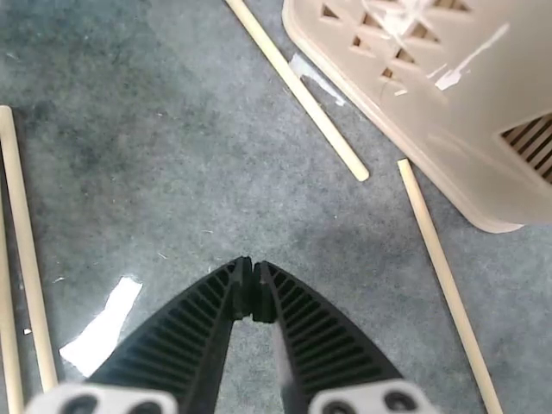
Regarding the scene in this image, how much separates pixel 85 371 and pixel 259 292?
3.84 inches

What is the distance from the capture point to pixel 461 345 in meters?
0.171

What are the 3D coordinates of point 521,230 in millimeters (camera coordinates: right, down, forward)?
(106, 10, 174)

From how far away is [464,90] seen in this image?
11.1 centimetres

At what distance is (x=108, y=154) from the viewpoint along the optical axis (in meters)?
0.170

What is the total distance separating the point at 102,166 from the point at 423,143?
13.6 centimetres

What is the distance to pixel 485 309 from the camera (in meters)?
0.172

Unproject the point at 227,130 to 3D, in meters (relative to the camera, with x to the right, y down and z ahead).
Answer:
(-0.026, -0.034, 0.173)

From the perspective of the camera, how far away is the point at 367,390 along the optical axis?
2.97 inches

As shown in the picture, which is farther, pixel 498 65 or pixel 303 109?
pixel 303 109

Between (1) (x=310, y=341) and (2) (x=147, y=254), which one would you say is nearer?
(1) (x=310, y=341)

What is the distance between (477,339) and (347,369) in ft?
0.373

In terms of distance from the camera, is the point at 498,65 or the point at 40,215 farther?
the point at 40,215

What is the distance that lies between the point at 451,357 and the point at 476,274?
0.124ft

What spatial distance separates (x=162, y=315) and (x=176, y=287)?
7.2cm

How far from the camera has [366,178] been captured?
0.560 ft

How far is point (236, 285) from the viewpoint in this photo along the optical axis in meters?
0.115

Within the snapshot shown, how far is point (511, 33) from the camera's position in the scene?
8.3 centimetres

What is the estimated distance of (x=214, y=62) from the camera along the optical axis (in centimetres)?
17.4

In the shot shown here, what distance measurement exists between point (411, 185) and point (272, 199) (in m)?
0.062

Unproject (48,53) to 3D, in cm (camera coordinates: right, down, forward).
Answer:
(-10.4, -6.8, 17.2)
